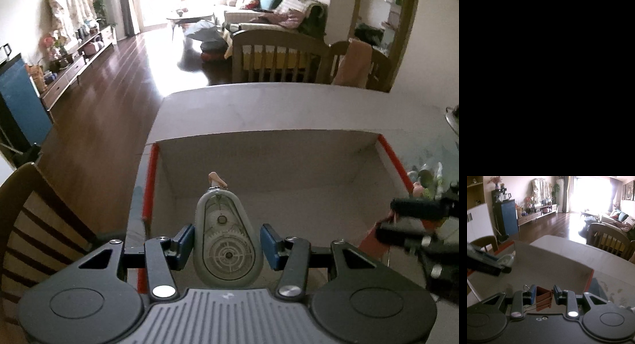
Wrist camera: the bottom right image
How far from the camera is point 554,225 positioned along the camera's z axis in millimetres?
2857

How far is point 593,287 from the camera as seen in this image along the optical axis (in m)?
0.31

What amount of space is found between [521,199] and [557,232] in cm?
153.2

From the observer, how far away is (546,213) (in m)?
3.38

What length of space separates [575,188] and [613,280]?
4818mm

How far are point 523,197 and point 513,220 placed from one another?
1062mm

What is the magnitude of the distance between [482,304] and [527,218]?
2.81 meters

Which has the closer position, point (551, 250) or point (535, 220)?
point (551, 250)

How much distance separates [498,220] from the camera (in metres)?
1.82

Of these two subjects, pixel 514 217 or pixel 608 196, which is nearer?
pixel 514 217

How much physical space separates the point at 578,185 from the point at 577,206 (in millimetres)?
1124

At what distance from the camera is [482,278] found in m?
0.24

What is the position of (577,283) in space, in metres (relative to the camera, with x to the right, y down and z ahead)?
(0.080, 0.068, 0.272)

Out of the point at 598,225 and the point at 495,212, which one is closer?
the point at 598,225

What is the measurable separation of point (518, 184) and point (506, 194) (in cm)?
72.3

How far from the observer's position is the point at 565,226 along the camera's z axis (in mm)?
2799

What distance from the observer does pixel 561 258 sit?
0.858 feet

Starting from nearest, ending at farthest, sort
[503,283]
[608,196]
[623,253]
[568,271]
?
[568,271], [503,283], [623,253], [608,196]

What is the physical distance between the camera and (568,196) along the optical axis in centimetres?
389.2

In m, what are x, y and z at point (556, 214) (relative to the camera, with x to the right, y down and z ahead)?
(0.264, -2.004, 3.923)

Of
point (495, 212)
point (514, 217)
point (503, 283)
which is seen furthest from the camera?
point (514, 217)

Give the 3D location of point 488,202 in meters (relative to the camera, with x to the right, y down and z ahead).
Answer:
(-1.386, -1.349, 1.555)

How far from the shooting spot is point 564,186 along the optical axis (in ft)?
11.53
